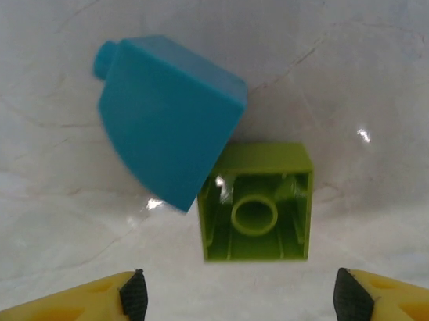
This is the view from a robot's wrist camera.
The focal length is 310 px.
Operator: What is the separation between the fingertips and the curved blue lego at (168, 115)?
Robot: 5.6 centimeters
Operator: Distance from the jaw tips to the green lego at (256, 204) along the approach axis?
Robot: 1.2 centimeters
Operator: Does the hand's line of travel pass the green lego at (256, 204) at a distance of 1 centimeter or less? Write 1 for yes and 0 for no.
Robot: 0
